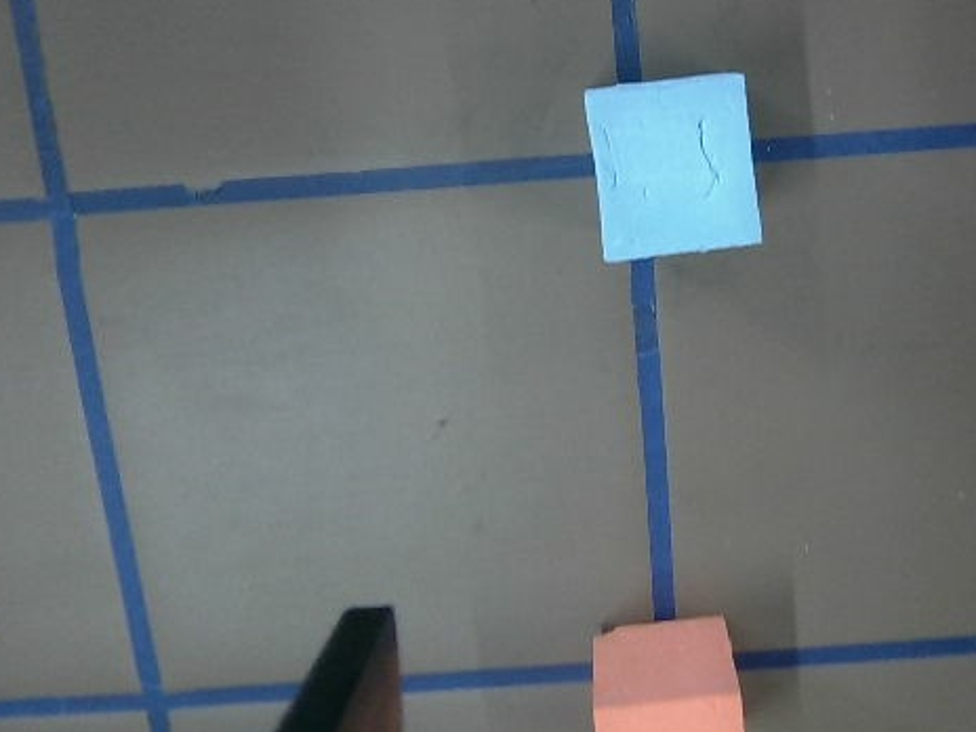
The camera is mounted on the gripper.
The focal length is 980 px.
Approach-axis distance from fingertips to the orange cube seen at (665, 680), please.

About 0.236m

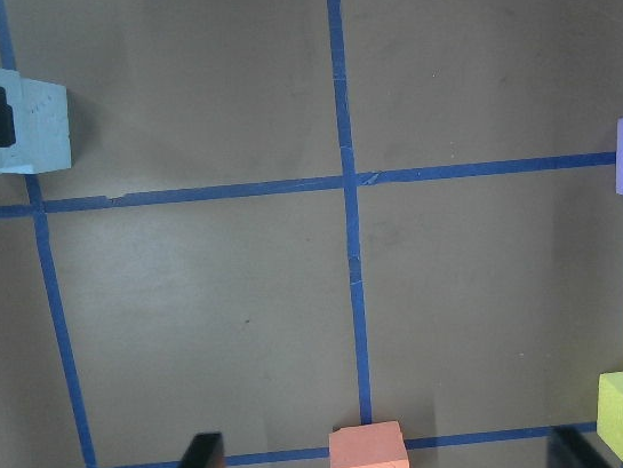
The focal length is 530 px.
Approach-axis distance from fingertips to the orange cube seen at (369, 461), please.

About 0.241m

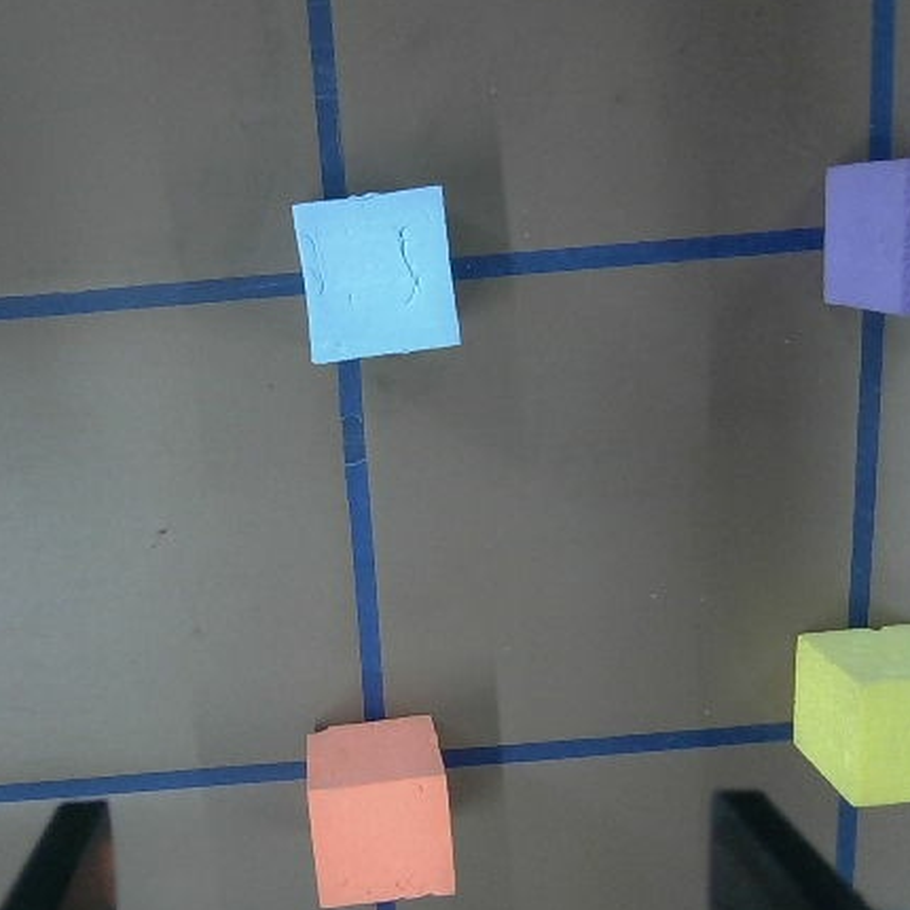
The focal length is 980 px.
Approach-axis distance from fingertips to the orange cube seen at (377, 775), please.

About 0.263m

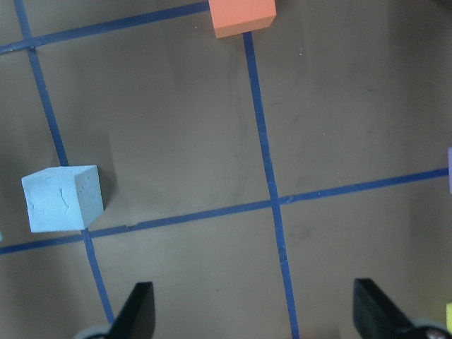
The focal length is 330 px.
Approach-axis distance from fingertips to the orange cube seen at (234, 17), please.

About 0.164m

